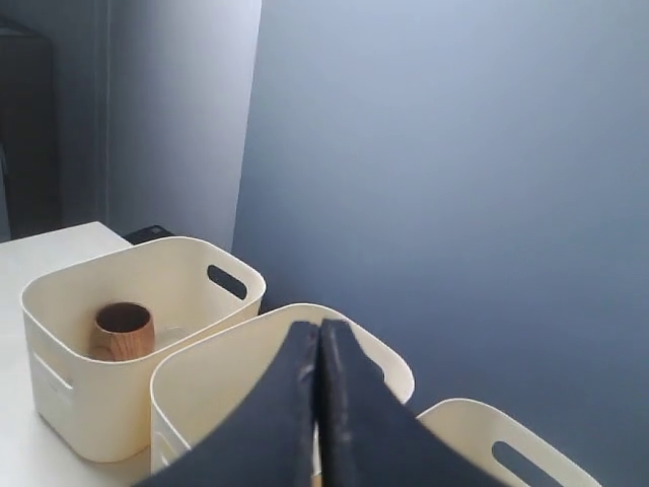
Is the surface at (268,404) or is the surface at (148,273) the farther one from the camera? The surface at (148,273)
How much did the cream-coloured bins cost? Can't tell from the photo.
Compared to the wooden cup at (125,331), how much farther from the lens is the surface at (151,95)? ~719 mm
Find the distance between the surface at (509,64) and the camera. ~717 mm
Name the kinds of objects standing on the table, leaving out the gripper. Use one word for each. Bins, cup
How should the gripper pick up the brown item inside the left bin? From above, gripping its rim or sides gently.
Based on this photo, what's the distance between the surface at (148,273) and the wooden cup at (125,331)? ~79 mm
